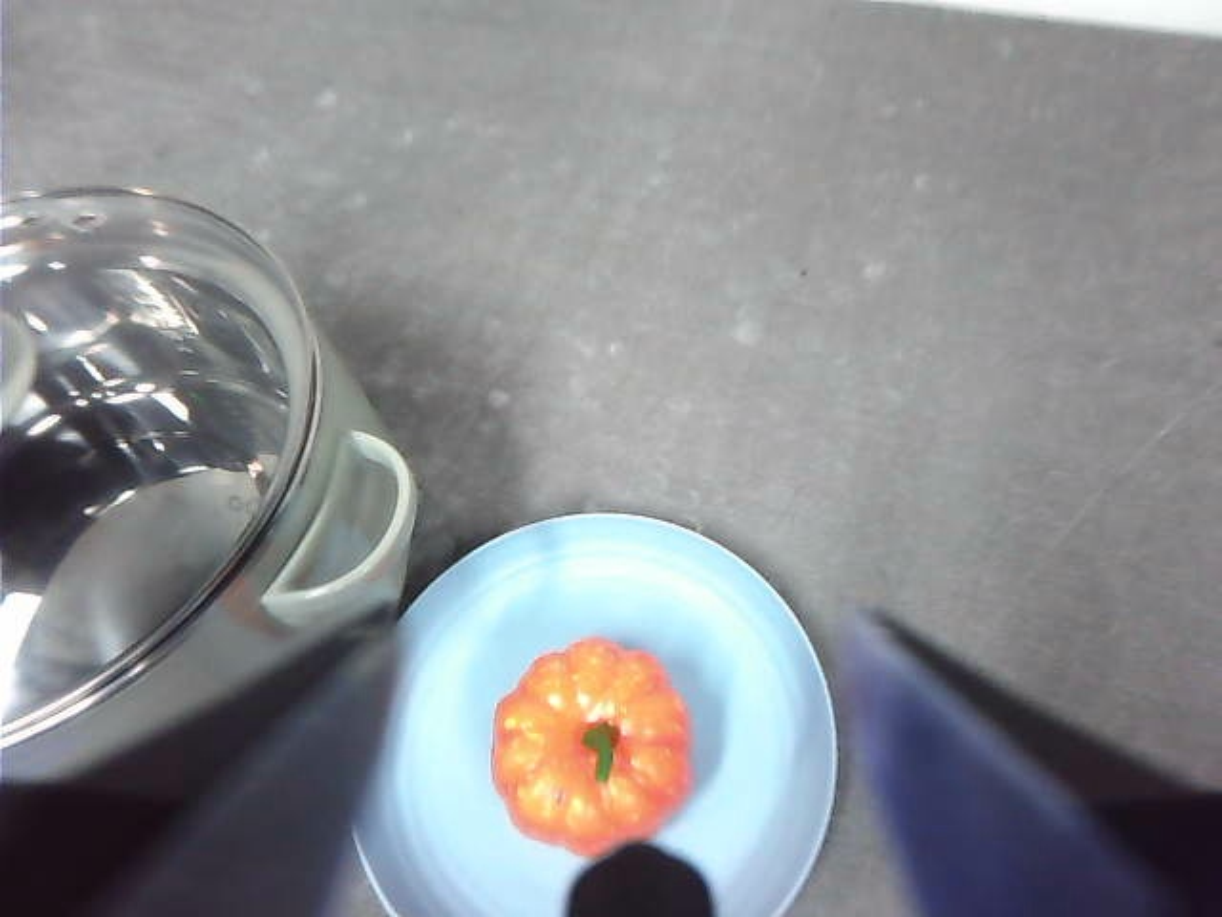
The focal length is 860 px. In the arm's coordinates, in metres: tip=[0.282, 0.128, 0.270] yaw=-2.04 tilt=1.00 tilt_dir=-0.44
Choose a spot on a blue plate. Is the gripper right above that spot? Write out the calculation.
Blue plate: at (646, 583)
Spot straight below the gripper: (643, 900)
Gap right in the image: about 0.002 m
Gap up in the image: about 0.130 m
Image right, in the arm's axes = (cos(yaw), sin(yaw)) = (cos(-2.04), sin(-2.04)) = (-0.452, -0.892)
Image up, in the arm's axes = (-sin(yaw), cos(yaw)) = (0.892, -0.452)
Move = gap right * image right + gap up * image up = 0.002 * (-0.452, -0.892) + 0.130 * (0.892, -0.452) = (0.115, -0.061) m
New position = tip + move = (0.282, 0.128) + (0.115, -0.061) = (0.397, 0.067) m
Distance to move = sqrt(0.115^2 + (-0.061)^2) = 0.130 m
Lined up (within 0.02 m)? 0.130 >= 0.02, so no
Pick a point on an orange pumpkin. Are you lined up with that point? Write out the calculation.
Orange pumpkin: at (592, 740)
Spot straight below the gripper: (643, 900)
Gap right in the image: about -0.018 m
Gap up in the image: about 0.042 m
Image right, in the arm's axes = (cos(yaw), sin(yaw)) = (cos(-2.04), sin(-2.04)) = (-0.452, -0.892)
Image up, in the arm's axes = (-sin(yaw), cos(yaw)) = (0.892, -0.452)
Move = gap right * image right + gap up * image up = -0.018 * (-0.452, -0.892) + 0.042 * (0.892, -0.452) = (0.046, -0.003) m
New position = tip + move = (0.282, 0.128) + (0.046, -0.003) = (0.328, 0.125) m
Distance to move = sqrt(0.046^2 + (-0.003)^2) = 0.046 m
Lined up (within 0.02 m)? 0.046 >= 0.02, so no
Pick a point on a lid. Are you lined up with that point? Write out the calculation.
Lid: at (159, 342)
Spot straight below the gripper: (643, 900)
Gap right in the image: about -0.212 m
Gap up in the image: about 0.205 m
Image right, in the arm's axes = (cos(yaw), sin(yaw)) = (cos(-2.04), sin(-2.04)) = (-0.452, -0.892)
Image up, in the arm's axes = (-sin(yaw), cos(yaw)) = (0.892, -0.452)
Move = gap right * image right + gap up * image up = -0.212 * (-0.452, -0.892) + 0.205 * (0.892, -0.452) = (0.279, 0.096) m
New position = tip + move = (0.282, 0.128) + (0.279, 0.096) = (0.561, 0.224) m
Distance to move = sqrt(0.279^2 + 0.096^2) = 0.295 m
Lined up (within 0.02 m)? 0.295 >= 0.02, so no
